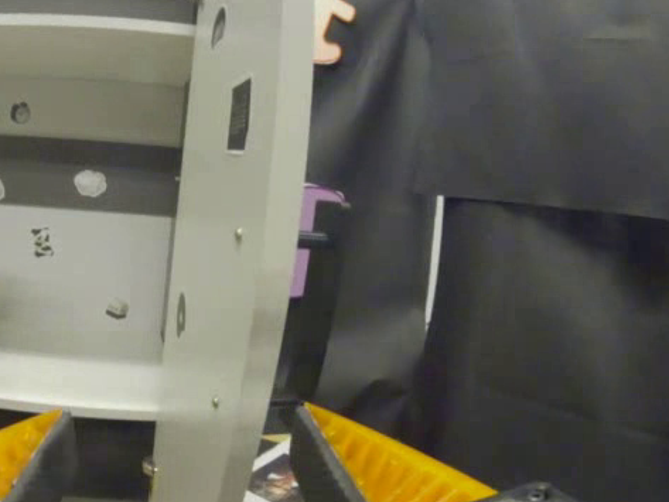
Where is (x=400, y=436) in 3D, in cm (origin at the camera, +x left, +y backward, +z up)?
(-22.3, -118.0, -57.2)

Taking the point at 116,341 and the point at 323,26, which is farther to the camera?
the point at 323,26

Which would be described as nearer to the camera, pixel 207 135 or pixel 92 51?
pixel 207 135

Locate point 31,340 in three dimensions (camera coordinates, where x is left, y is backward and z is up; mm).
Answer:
(437, -554, -159)

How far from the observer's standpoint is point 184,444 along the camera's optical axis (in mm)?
294

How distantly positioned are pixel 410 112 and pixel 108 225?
813mm

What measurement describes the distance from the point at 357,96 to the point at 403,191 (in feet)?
0.926

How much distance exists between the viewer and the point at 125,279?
0.647m

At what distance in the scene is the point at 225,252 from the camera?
0.235 metres

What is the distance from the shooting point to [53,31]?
1.148 feet

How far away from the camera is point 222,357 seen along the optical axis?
8.81 inches

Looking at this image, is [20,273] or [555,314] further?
[555,314]

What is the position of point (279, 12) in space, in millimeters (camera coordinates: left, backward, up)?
(16, -175, 118)

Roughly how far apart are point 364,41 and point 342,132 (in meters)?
0.285

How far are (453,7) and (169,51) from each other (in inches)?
34.91

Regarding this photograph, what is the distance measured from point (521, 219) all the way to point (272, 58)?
832mm

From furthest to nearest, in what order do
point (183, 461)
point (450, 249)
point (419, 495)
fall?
point (450, 249)
point (183, 461)
point (419, 495)

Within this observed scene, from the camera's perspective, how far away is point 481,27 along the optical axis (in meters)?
0.945

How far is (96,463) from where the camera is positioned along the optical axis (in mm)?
552

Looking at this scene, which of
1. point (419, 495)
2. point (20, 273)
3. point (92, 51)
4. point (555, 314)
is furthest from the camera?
point (555, 314)

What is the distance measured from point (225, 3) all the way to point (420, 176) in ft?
2.920

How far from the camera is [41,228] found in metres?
0.579

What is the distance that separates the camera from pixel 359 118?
3.478ft
